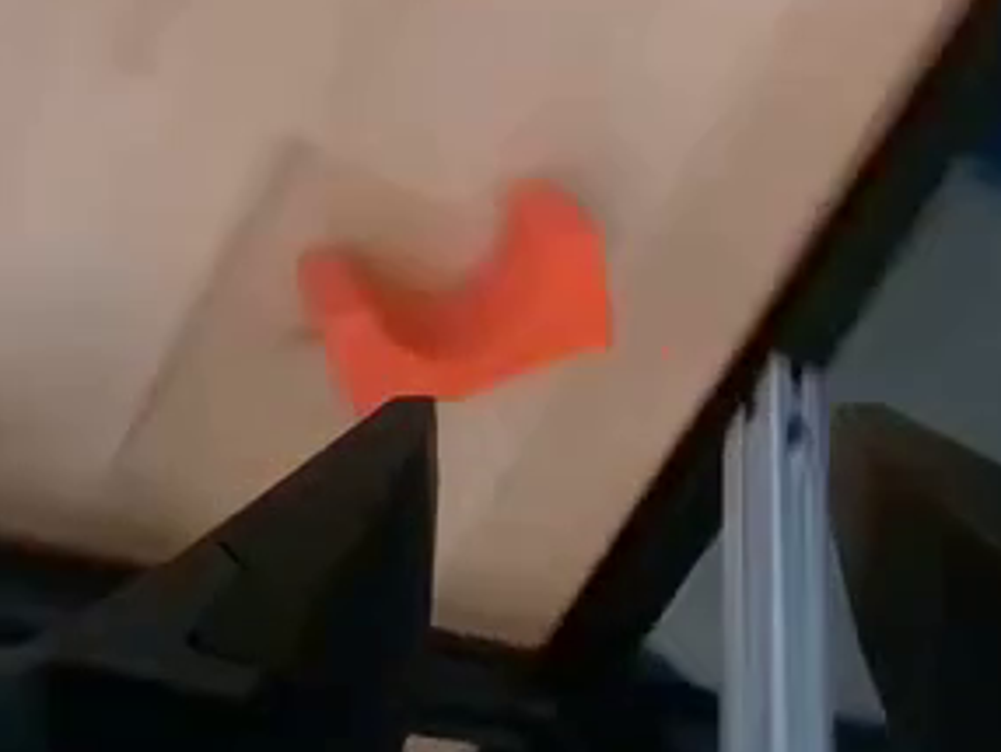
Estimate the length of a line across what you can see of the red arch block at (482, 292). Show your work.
Real size ≈ 6.5 cm
Edges: (325, 346), (603, 252)
Size in the image = √((603 - 325)² + (346 - 252)²) = 293 px
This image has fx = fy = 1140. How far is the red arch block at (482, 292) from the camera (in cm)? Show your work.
Distance = focal length × real size / size in the image = 1140 × 6.5 / 293 = 25.3 cm
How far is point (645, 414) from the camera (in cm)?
31.2
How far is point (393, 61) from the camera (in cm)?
24.2
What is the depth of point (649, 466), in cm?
32.2
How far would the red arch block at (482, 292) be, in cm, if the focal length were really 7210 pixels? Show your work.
Distance = focal length × real size / size in the image = 7210 × 6.5 / 293 = 159.9 cm
